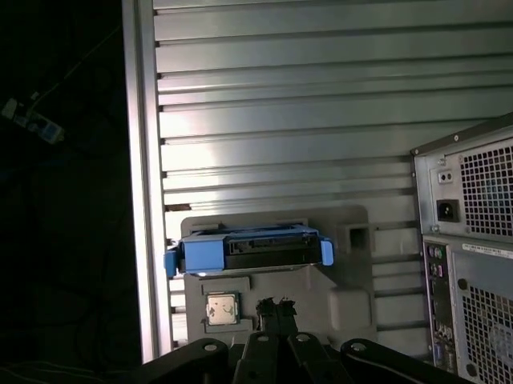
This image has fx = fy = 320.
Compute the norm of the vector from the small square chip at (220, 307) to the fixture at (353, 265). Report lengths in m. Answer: 0.159 m
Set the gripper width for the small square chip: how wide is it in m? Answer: 0.036 m
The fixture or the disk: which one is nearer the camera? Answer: the disk
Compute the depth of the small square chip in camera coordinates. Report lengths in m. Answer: 0.350 m
